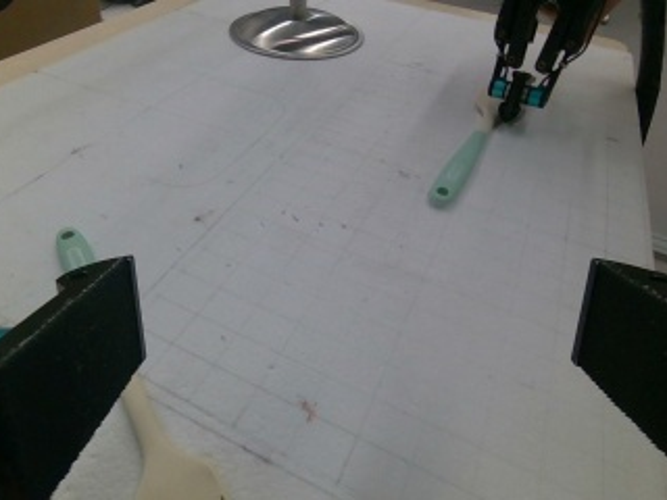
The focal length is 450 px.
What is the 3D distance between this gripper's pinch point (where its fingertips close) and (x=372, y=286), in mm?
135

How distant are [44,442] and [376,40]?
0.524 metres

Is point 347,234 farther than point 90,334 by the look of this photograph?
Yes

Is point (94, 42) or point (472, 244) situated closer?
point (472, 244)

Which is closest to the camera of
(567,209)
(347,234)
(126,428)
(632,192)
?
(126,428)

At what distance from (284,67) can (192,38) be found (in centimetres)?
11.7

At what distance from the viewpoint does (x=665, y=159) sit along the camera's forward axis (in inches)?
61.55

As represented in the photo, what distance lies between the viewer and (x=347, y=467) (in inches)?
7.03

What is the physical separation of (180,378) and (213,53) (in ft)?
1.183

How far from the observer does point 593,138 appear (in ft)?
1.266

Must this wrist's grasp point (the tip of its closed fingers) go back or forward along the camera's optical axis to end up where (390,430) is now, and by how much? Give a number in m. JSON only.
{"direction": "forward", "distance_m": 0.077}

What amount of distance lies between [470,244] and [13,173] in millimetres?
298

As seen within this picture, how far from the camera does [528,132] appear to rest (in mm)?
385

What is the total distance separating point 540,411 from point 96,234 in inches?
9.77

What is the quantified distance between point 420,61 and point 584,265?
0.293 meters

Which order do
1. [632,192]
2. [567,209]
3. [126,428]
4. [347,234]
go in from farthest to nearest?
[632,192], [567,209], [347,234], [126,428]

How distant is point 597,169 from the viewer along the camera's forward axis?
351 millimetres

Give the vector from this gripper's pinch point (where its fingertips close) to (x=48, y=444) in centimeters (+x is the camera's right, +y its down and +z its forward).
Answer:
(-4.4, 2.0, -5.3)

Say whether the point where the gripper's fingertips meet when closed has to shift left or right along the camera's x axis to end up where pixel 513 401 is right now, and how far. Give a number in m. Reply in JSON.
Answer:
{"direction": "right", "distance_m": 0.076}

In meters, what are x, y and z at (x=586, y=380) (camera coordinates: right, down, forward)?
(0.119, 0.062, 0.218)

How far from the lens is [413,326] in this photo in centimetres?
23.1

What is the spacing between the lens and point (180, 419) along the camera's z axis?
18.5cm

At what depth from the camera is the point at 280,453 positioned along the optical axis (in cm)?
18.0

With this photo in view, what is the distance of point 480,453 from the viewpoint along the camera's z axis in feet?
0.617

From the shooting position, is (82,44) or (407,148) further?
(82,44)

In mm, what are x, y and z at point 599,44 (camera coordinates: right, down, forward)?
(320, -248, 557)

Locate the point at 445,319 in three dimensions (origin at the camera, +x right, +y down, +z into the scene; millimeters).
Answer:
(57, 36, 235)
